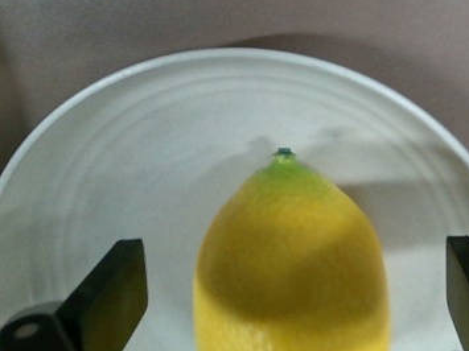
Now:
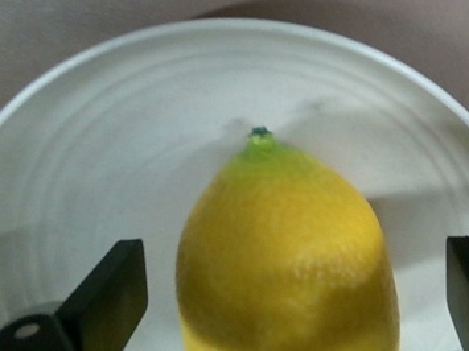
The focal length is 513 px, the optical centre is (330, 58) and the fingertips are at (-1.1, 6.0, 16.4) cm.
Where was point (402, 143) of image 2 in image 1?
[407, 176]
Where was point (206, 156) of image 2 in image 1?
[231, 166]
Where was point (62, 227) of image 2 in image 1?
[89, 217]
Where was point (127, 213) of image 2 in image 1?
[152, 209]
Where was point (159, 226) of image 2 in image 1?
[180, 225]
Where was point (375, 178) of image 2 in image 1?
[380, 205]
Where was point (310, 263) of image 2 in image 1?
[320, 273]
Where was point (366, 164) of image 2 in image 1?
[374, 192]
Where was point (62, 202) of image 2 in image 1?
[93, 194]
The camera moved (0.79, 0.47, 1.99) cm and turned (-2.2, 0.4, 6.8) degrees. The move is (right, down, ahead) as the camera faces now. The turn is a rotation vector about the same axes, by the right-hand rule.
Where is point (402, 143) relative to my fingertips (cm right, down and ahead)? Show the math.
Same point in image 1: (407, 176)
Lens distortion: small
Without the rotation = (407, 176) rotated by (2.2, -0.4, -6.8) degrees = (415, 146)
Shift in x = 415 - 402 = 13 px
Pixels from centre = 415 - 330 = 85 px
Depth = (focal length * move right - pixels from centre * move ahead) / shift = (513 * 0.79 - 85 * 1.99) / 13 = (405.27 - 169.15) / 13 = 236.12 / 13 = 18.2 cm
Right of the camera = (x - centre x) * depth / focal length = (402 - 330) * 18.2 / 513 = 2.6 cm
Down from the camera = (y - centre y) * depth / focal length = (143 - 58) * 18.2 / 513 = 3.0 cm
From the fingertips = (right, down, depth) - fingertips = (2.6, 3.0, 18.2) - (-1.1, 6.0, 16.4) = (3.7, -3.0, 1.8) cm
Would closing now pinch that exact spot? no
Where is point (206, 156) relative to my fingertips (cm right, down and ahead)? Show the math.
Same point in image 1: (231, 166)
Lens distortion: small
Without the rotation = (231, 166) rotated by (2.2, -0.4, -6.8) degrees = (240, 157)
Shift in x = 240 - 206 = 34 px
Pixels from centre = 240 - 330 = -90 px
Depth = (focal length * move right - pixels from centre * move ahead) / shift = (513 * 0.79 - (-90) * 1.99) / 34 = (405.27 - (-179.1)) / 34 = 584.37 / 34 = 17.2 cm
Right of the camera = (x - centre x) * depth / focal length = (206 - 330) * 17.2 / 513 = -4.2 cm
Down from the camera = (y - centre y) * depth / focal length = (156 - 58) * 17.2 / 513 = 3.3 cm
From the fingertips = (right, down, depth) - fingertips = (-4.2, 3.3, 17.2) - (-1.1, 6.0, 16.4) = (-3.1, -2.7, 0.8) cm
Would closing now pinch that exact spot? no
